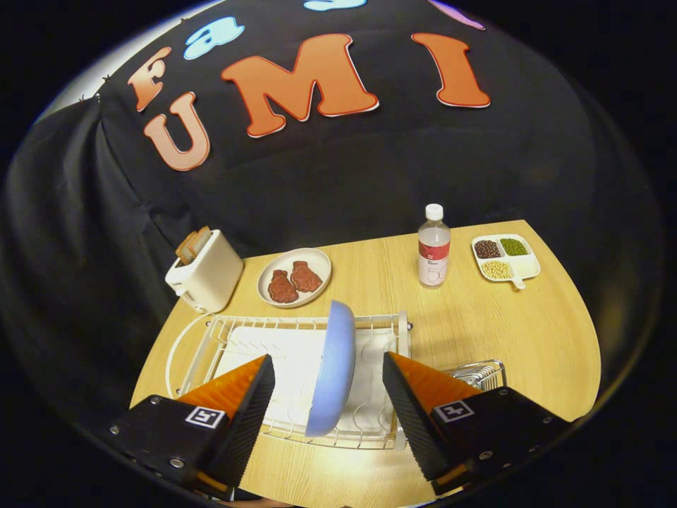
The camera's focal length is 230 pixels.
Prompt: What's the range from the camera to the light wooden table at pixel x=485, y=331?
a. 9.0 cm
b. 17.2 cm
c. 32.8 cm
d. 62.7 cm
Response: c

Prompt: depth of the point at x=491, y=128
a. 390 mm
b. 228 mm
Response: a

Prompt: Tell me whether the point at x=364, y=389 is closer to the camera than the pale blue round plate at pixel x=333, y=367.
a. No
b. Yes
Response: a

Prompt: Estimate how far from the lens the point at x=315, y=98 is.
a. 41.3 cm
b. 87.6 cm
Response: a

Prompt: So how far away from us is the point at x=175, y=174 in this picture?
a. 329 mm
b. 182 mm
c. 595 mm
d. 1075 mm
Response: c

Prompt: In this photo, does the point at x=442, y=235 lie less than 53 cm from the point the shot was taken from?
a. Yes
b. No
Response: a

